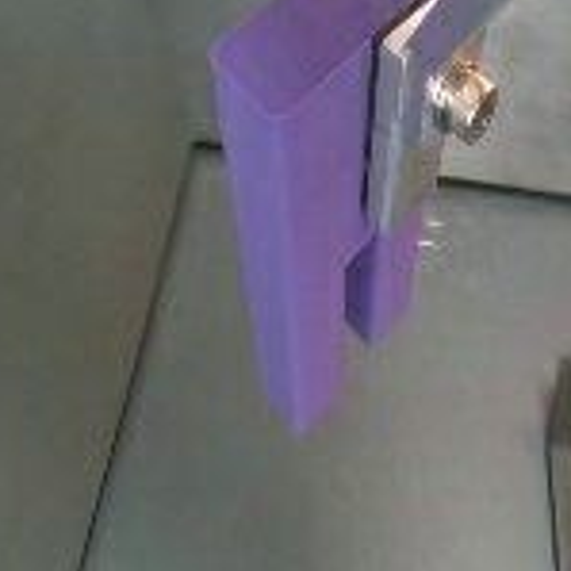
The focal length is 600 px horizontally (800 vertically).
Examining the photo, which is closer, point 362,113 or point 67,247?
point 362,113

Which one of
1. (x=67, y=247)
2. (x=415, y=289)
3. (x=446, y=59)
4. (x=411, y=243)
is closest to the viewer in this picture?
(x=446, y=59)

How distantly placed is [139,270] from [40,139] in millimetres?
81

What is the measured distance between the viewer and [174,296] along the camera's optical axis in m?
0.397

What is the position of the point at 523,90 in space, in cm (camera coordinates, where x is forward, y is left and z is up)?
(40.9, -16.6, 10.3)

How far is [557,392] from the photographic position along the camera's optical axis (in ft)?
1.085

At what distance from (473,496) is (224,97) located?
0.266 meters

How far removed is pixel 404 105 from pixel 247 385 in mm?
260

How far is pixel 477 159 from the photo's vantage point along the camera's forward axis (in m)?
0.420

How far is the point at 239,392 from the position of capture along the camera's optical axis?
36.6 cm

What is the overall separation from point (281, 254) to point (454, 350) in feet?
0.845

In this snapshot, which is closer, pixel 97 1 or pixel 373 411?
pixel 373 411

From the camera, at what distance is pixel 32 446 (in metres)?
0.310

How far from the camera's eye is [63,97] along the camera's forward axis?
36.6 centimetres

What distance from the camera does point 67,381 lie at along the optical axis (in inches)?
13.05

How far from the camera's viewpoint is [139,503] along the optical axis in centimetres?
33.7

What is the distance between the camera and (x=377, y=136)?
0.133m

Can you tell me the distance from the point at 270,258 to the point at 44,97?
0.261 meters

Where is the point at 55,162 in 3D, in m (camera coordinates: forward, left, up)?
(0.353, 0.132, 0.053)

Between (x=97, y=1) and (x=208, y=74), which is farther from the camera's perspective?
(x=208, y=74)

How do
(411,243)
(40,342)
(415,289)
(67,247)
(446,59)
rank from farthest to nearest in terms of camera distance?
(415,289) > (67,247) > (40,342) > (411,243) > (446,59)

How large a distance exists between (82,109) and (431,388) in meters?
0.250

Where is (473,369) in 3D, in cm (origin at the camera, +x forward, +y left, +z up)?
(36.8, -11.7, -3.9)
